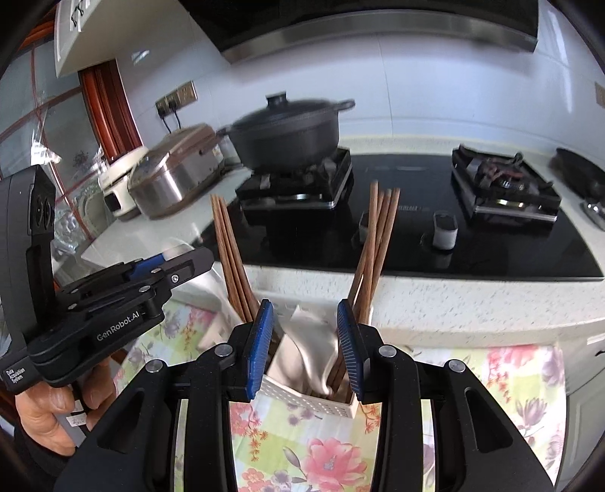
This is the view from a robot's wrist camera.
From where this photo was taken, how far away is the white spoon at (310, 348)? Tell me briefly.
=> Close to 19.8 centimetres.
Tell me the distance from the camera to pixel (366, 317). Tell me briefly.
=> Roughly 18.1 centimetres from the viewpoint.
Of the black lidded pot at (291, 133) and pixel (348, 81), which is a longer way from the camera? Answer in a sentence.
=> I'd go with pixel (348, 81).
